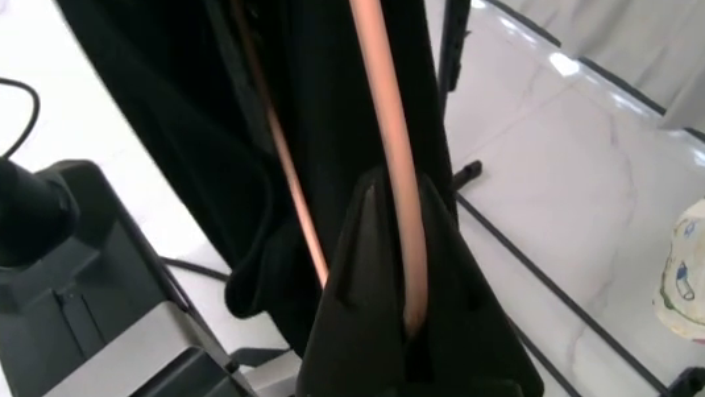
- lens-to-pixel x=529, y=57 distance: 5.0 ft
- distance from camera to pixel x=585, y=137: 4.4 ft
- greater camera distance (pixel x=65, y=185, pixel x=177, y=210): pixel x=177, y=210
- distance from pixel x=177, y=210 to pixel x=65, y=185: 3.0 ft
- pixel x=642, y=373 depth (from camera): 3.2 ft
- pixel x=579, y=139 depth (from camera): 4.4 ft
- measured distance pixel x=642, y=373 to pixel x=585, y=137: 2.3 ft
